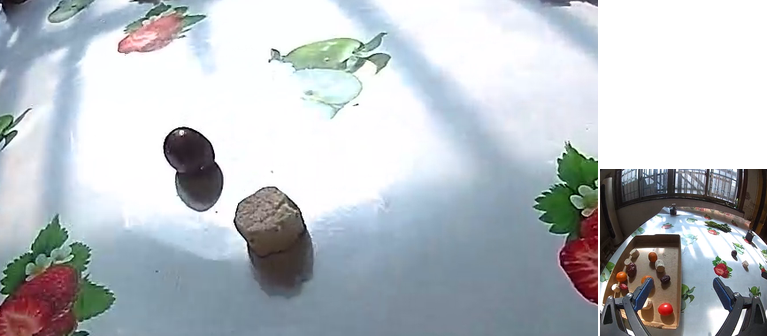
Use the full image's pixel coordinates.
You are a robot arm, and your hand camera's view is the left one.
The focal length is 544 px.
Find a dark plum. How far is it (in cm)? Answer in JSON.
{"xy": [189, 150], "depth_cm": 26.1}
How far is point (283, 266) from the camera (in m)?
0.225
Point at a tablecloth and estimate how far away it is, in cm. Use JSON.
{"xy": [493, 174], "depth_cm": 22.9}
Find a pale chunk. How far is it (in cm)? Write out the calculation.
Location: (267, 220)
Edge pixels: (252, 194), (285, 248)
Span in pixels = sqrt((285 - 252)^2 + (248 - 194)^2) = 63 px
True span ≈ 2.8 cm
Depth = focal length * true span / span in pixels = 544 * 2.8 / 63 = 24.2 cm
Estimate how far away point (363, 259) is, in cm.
21.7
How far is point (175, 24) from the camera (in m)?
0.400
